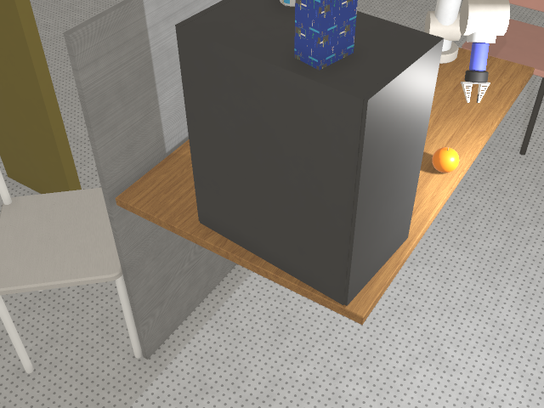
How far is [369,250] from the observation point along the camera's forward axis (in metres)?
1.47

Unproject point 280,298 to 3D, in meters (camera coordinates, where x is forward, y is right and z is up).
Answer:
(2.513, 0.035, -0.368)

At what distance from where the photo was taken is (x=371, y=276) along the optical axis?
1.56 m

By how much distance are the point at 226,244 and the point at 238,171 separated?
25.4 centimetres

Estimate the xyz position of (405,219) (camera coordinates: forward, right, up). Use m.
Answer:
(1.582, 0.325, -0.038)

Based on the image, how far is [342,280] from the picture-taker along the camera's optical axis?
145.2 centimetres

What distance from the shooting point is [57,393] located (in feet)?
7.26

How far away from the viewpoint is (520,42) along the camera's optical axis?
3.06 m

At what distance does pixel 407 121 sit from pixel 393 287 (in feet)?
4.40

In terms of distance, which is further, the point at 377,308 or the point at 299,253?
the point at 377,308

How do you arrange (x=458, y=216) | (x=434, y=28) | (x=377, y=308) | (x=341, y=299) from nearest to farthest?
(x=341, y=299), (x=434, y=28), (x=377, y=308), (x=458, y=216)

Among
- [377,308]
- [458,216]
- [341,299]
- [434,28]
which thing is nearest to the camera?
[341,299]

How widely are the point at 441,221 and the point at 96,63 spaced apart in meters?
1.76

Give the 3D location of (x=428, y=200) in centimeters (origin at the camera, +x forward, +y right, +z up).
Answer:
(177.3, 42.9, 1.0)

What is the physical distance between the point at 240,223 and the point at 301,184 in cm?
28.2

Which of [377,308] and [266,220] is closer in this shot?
[266,220]

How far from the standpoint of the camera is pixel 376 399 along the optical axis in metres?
2.18

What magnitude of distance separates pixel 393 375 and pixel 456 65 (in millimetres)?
1116

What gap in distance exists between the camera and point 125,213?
6.198 feet

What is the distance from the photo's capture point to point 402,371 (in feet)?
7.42

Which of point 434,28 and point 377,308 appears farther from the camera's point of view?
point 377,308

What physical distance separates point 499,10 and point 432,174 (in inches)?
18.85

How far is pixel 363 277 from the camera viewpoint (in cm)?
151.1
